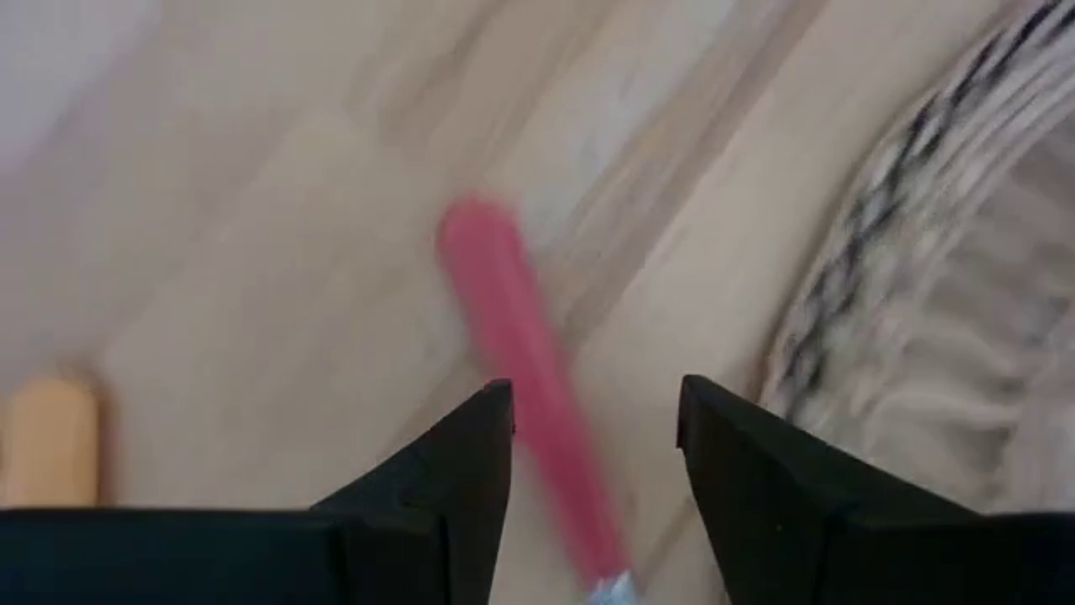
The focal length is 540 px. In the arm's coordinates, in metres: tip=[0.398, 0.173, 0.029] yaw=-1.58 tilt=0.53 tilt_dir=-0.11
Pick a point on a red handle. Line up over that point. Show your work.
Red handle: pixel (511, 363)
Where the gripper would land: (577, 398)
Offset right in the image ≈ -0.016 m
Offset up in the image ≈ 0.009 m
Image right, in the arm's axes = (cos(yaw), sin(yaw)) = (cos(-1.58), sin(-1.58)) = (-0.009, -1.000)
Image up, in the arm's axes = (-sin(yaw), cos(yaw)) = (1.000, -0.009)
Move = offset right × image right + offset up × image up = -0.016 × (-0.009, -1.000) + 0.009 × (1.000, -0.009) = (0.009, 0.016) m
Goal = tip + move = (0.398, 0.173) + (0.009, 0.016) = (0.407, 0.189) m
Length of the move = √(0.009² + 0.016²) = 0.018 m
Already lined up (within 0.02 m)? 0.018 < 0.02, so yes
